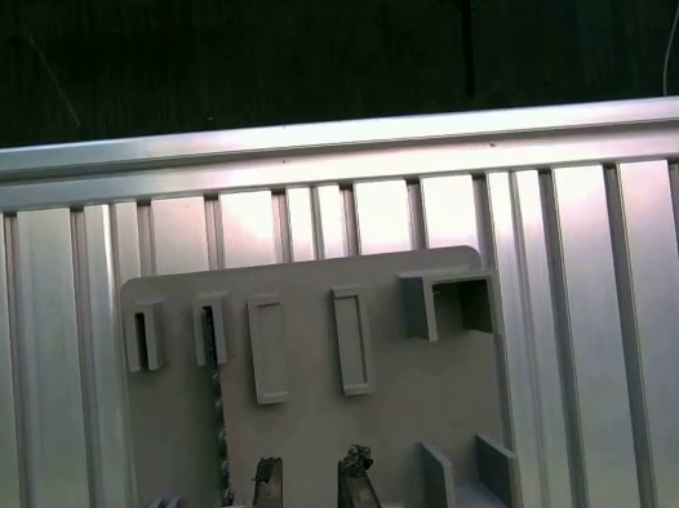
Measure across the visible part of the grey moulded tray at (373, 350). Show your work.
Real span ≈ 21.6 cm
Opposite edges: (131, 429), (506, 392)
Apparent span = √((506 − 131)² + (429 − 392)²) = 377 px
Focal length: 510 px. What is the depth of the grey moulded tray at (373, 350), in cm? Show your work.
Distance = focal length × real span ÷ apparent span = 510 × 21.6 ÷ 377 = 29.2 cm
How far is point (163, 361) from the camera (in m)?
0.278
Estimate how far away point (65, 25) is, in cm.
113.2
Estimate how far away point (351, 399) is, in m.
0.288
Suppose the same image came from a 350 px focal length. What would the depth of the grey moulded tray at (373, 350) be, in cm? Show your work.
Distance = focal length × real span ÷ apparent span = 350 × 21.6 ÷ 377 = 20.1 cm
